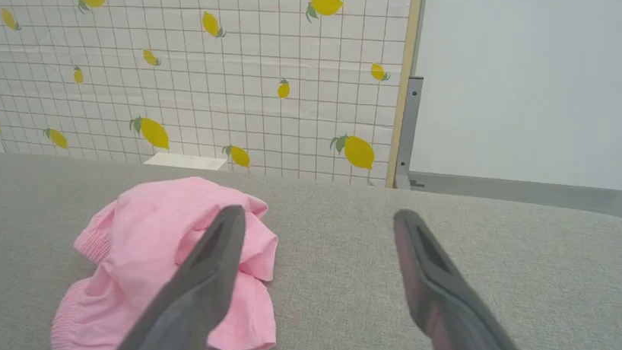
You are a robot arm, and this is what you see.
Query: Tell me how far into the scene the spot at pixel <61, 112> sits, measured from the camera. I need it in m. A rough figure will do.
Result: Roughly 1.10 m from the viewpoint.
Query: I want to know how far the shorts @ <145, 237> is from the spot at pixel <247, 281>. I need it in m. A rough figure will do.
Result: They're about 0.09 m apart.
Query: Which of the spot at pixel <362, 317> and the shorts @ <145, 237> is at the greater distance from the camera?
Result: the spot at pixel <362, 317>
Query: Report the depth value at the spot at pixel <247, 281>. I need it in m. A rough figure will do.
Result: The camera is 0.29 m from the spot at pixel <247, 281>.
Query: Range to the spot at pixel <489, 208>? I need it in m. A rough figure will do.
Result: 0.46 m or so.
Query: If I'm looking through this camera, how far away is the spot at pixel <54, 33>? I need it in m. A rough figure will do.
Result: The spot at pixel <54, 33> sits about 0.99 m away.
